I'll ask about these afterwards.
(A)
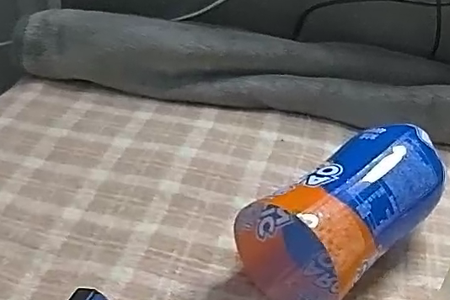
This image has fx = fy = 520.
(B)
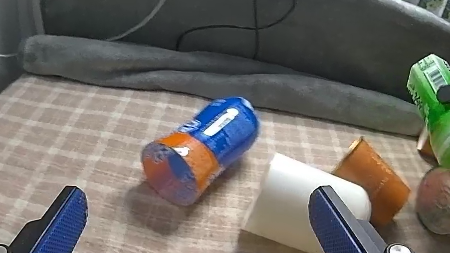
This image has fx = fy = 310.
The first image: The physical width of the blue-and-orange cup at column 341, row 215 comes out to 55 mm.
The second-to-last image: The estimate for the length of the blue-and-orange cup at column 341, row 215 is 125 mm.
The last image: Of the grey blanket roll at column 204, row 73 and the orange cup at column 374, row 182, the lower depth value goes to the orange cup.
